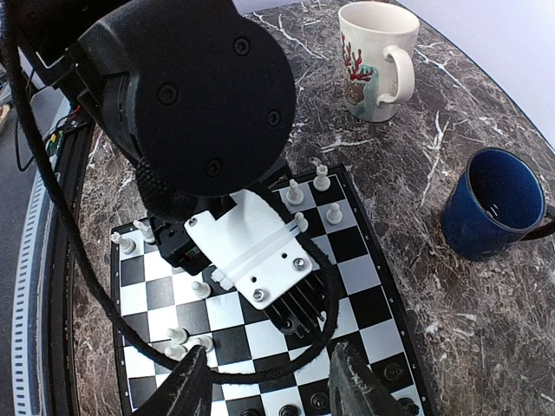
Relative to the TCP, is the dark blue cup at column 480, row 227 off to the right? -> Yep.
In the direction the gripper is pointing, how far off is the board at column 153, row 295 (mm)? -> 147 mm from the fingertips.
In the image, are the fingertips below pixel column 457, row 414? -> Nope.
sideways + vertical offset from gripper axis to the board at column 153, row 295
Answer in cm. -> It's 11.7 cm to the left and 10.8 cm down in the gripper's frame.
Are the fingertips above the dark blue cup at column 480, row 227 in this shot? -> Nope.
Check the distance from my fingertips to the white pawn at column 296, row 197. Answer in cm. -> I'd put it at 21.1 cm.
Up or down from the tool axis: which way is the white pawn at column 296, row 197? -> It's down in the gripper's frame.
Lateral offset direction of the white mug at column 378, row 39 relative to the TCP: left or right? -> From what I can see, right.
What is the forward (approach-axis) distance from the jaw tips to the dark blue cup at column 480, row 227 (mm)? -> The dark blue cup at column 480, row 227 is 118 mm ahead.
